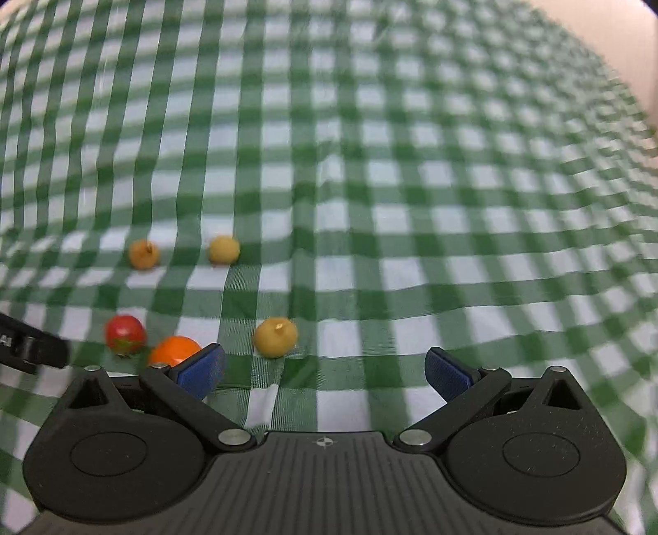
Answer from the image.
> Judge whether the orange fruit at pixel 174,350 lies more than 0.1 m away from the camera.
yes
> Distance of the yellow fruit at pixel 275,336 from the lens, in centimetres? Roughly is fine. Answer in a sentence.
The yellow fruit at pixel 275,336 lies at roughly 19 cm from the camera.
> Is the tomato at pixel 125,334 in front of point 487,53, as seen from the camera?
yes
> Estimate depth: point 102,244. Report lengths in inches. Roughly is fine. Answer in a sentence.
The z-distance from the camera to point 102,244 is 10 in.
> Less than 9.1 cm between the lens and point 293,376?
no
